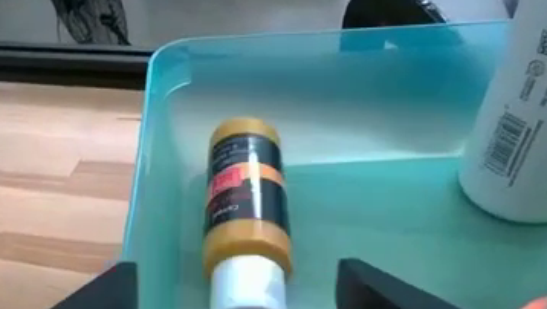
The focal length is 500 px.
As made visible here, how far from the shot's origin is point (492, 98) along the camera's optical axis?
22.1 centimetres

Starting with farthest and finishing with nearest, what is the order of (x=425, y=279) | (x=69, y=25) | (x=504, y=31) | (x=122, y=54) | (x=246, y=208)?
(x=69, y=25) > (x=122, y=54) > (x=504, y=31) > (x=425, y=279) > (x=246, y=208)

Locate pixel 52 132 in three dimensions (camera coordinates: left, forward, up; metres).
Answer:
(0.130, 0.278, 0.014)

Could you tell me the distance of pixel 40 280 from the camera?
197 millimetres

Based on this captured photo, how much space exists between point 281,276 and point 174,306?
4.7 centimetres

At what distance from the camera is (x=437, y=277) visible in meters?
0.208

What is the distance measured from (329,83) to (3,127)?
0.631 feet

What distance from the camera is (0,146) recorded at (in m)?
0.267

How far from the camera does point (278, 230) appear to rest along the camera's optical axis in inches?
7.33

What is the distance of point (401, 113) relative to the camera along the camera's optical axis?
26.5 centimetres

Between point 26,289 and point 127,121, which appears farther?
point 127,121

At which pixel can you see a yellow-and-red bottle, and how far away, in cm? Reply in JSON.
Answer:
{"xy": [246, 208], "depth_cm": 18.7}

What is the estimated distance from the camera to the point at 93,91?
31.1 cm

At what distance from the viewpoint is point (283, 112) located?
0.822ft

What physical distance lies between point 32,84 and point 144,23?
215.7cm

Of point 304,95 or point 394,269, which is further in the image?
point 304,95

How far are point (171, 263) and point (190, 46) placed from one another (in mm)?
93

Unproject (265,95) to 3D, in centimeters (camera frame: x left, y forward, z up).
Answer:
(0.5, 24.2, 2.8)
